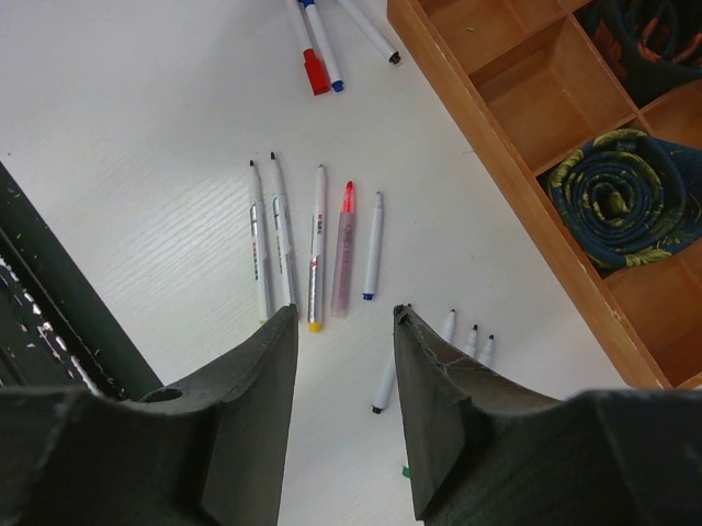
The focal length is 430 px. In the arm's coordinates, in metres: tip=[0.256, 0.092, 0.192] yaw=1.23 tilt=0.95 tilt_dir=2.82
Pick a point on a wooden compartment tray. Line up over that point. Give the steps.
Wooden compartment tray: pixel (483, 143)
Where the gripper would land: (355, 300)
Offset right in the image ≈ 0.095 m
Offset up in the image ≈ 0.115 m
Image right, in the arm's axes = (cos(yaw), sin(yaw)) = (cos(1.23), sin(1.23)) = (0.334, 0.942)
Image up, in the arm's axes = (-sin(yaw), cos(yaw)) = (-0.942, 0.334)
Move = offset right * image right + offset up * image up = 0.095 * (0.334, 0.942) + 0.115 * (-0.942, 0.334) = (-0.077, 0.128) m
Target = tip + move = (0.256, 0.092) + (-0.077, 0.128) = (0.179, 0.220) m
Length of the move = sqrt((-0.077)^2 + 0.128^2) = 0.149 m
Lined up to begin with (within 0.02 m)? 0.149 >= 0.02, so no
